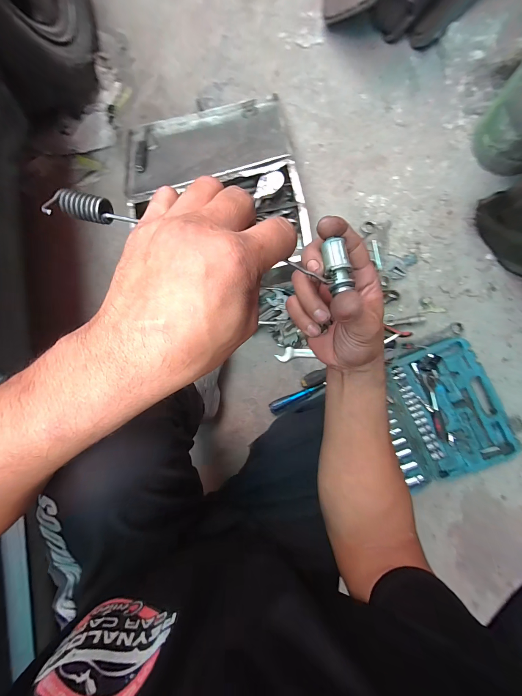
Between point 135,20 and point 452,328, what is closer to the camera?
point 452,328

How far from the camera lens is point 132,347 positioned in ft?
0.432

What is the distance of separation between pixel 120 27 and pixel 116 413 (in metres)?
1.228

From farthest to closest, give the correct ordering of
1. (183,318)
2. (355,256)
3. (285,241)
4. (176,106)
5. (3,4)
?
(176,106)
(3,4)
(355,256)
(285,241)
(183,318)

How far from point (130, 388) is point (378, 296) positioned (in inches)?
8.44

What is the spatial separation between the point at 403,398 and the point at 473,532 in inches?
14.31

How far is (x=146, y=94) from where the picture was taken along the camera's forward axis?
796mm

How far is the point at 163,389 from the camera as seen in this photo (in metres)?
0.142

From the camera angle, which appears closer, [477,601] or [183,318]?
[183,318]

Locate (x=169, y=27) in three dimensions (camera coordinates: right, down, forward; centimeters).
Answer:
(-26.4, -92.9, 79.0)

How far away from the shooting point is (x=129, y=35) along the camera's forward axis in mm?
803

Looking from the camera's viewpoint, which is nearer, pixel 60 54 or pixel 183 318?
pixel 183 318

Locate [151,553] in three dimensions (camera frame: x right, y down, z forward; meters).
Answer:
(-0.114, 0.214, 0.284)

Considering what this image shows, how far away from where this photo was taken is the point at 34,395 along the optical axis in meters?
0.136

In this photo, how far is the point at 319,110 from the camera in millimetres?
720

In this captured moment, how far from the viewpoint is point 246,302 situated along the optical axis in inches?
5.50

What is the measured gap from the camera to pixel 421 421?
62.1 cm

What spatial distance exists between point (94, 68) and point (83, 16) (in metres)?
0.123

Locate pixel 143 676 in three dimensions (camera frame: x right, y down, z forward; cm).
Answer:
(-7.3, 20.4, 16.9)

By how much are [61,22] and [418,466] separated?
1.405 m

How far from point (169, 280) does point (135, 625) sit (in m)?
0.257

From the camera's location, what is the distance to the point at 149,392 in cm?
13.9

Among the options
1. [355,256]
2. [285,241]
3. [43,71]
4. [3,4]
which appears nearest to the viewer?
[285,241]
